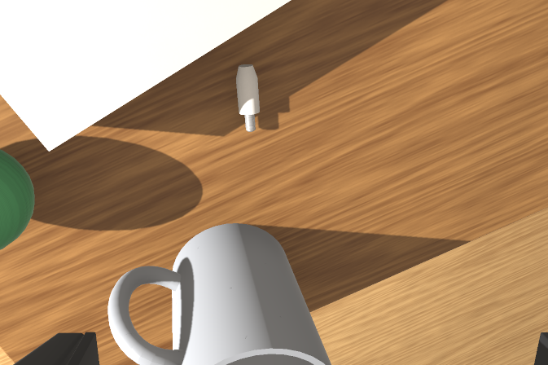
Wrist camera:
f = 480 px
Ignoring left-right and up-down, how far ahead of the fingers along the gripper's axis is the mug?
11.8 cm from the fingertips.
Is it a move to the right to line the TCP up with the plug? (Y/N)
N
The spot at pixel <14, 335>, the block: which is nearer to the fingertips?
the block
